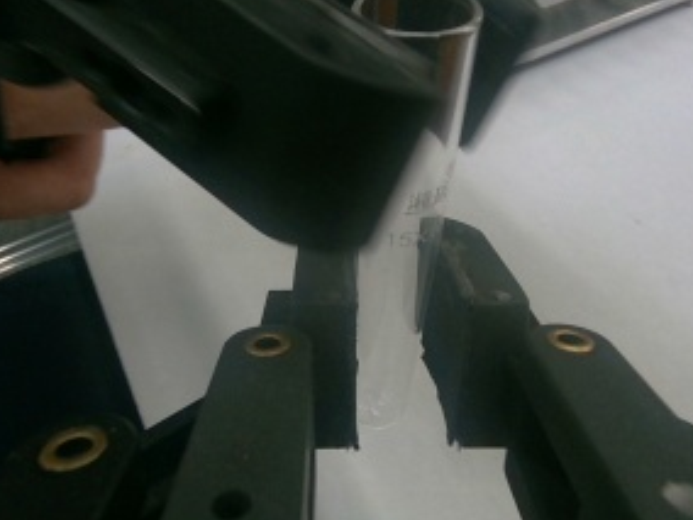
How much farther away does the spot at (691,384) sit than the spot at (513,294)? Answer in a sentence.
The additional distance from the camera to the spot at (691,384), beyond the spot at (513,294), is 0.098 meters.
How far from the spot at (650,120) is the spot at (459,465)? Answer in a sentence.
The spot at (650,120) lies at a distance from the spot at (459,465) of about 0.212 meters.
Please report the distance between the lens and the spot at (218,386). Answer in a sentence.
From where the picture was taken, the spot at (218,386) is about 0.064 meters away.
